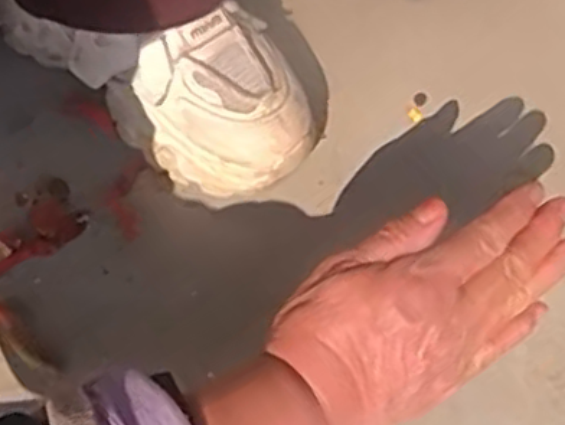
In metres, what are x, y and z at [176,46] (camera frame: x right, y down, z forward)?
(-0.061, -0.096, 0.507)

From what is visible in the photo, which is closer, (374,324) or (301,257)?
(374,324)

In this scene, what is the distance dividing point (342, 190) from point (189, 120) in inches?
4.36

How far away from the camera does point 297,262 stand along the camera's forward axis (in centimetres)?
54.0

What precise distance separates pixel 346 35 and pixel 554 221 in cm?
27.4

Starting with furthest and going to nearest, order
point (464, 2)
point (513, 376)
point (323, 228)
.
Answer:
point (464, 2)
point (323, 228)
point (513, 376)

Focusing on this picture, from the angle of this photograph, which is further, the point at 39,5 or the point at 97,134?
the point at 97,134

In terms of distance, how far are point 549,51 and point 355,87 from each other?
0.15 metres

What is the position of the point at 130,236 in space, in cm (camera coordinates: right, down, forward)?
(-9.5, 1.5, 54.6)

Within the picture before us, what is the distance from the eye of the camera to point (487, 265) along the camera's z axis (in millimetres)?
378

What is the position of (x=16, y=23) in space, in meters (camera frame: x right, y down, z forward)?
(-0.179, -0.127, 0.594)

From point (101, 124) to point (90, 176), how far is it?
3.8cm

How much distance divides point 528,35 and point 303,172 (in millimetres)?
206

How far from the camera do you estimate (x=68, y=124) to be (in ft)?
1.90

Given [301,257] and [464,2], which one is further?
[464,2]

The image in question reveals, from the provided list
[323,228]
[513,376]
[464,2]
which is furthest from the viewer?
[464,2]

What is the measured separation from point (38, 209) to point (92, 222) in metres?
0.04

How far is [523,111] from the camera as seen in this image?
600 millimetres

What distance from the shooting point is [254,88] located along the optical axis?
516 millimetres

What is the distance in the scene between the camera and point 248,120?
511 millimetres

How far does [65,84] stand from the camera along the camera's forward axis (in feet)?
1.94

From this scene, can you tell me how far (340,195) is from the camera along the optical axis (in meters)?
0.56

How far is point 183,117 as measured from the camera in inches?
20.51
